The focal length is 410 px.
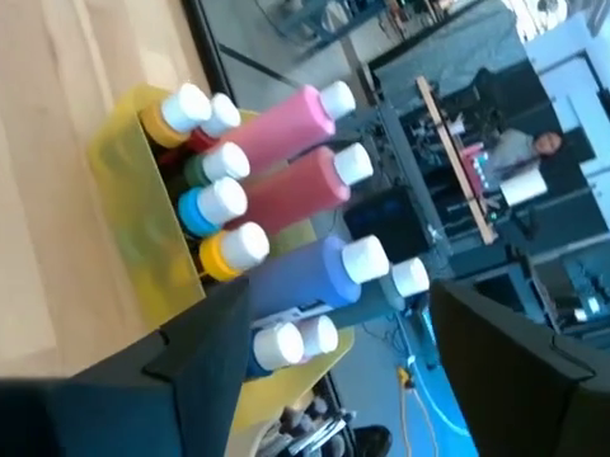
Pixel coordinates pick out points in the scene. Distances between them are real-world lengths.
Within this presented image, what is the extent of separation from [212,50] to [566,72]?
3.874 metres

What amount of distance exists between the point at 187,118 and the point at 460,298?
0.773 feet

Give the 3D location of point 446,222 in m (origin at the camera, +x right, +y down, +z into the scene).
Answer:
(1.000, -0.041, 2.907)

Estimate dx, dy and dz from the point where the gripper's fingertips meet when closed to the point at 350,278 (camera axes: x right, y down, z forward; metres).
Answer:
(0.019, 0.016, 0.172)

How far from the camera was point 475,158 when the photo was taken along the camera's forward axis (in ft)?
9.640

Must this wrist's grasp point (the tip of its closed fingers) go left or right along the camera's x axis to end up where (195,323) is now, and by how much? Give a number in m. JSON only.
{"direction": "left", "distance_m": 0.032}

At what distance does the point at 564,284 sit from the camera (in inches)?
113.37

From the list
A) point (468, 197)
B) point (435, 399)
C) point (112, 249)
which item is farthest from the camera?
point (435, 399)

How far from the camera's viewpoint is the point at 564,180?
10.943ft

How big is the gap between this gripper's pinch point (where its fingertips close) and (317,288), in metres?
0.171

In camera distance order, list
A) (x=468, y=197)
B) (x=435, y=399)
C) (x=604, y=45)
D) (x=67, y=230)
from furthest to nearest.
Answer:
(x=604, y=45) → (x=435, y=399) → (x=468, y=197) → (x=67, y=230)

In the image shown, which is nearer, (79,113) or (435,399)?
(79,113)

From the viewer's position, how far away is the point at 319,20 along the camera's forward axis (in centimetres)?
349.9

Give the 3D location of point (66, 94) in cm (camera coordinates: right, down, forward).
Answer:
(-18.4, -10.3, 31.7)

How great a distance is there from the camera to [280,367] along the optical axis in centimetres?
26.7

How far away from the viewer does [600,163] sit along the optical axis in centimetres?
332.8

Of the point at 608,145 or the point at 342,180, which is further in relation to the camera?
the point at 608,145

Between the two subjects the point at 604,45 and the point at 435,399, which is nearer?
the point at 435,399

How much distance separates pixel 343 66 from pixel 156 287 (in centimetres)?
457.5

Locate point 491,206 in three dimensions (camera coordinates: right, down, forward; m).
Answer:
(1.296, -0.155, 2.857)

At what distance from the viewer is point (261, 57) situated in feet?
8.985

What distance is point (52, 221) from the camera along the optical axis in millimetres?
272

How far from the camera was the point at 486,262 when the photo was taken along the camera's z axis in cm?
325.7

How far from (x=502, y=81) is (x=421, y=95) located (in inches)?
54.29

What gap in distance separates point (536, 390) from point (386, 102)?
10.412 ft

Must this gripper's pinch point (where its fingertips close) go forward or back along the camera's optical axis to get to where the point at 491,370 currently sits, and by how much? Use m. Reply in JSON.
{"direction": "back", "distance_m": 0.031}

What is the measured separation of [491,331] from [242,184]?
346 millimetres
